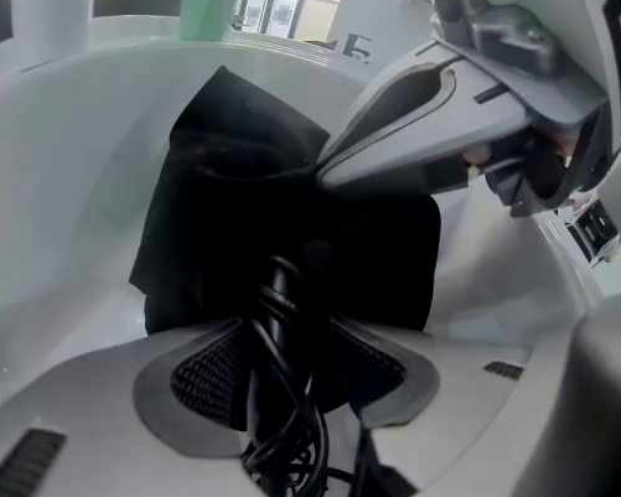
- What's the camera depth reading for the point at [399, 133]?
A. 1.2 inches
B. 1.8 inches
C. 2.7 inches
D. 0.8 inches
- C. 2.7 inches
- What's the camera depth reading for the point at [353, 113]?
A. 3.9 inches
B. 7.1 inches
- A. 3.9 inches
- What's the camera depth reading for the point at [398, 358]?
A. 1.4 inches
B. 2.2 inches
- B. 2.2 inches
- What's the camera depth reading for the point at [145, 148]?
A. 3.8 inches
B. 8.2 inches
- A. 3.8 inches
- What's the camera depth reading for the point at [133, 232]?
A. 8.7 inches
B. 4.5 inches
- B. 4.5 inches
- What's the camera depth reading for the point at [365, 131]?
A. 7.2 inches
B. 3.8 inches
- B. 3.8 inches
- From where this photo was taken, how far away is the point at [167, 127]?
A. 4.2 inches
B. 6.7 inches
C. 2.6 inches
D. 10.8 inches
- A. 4.2 inches
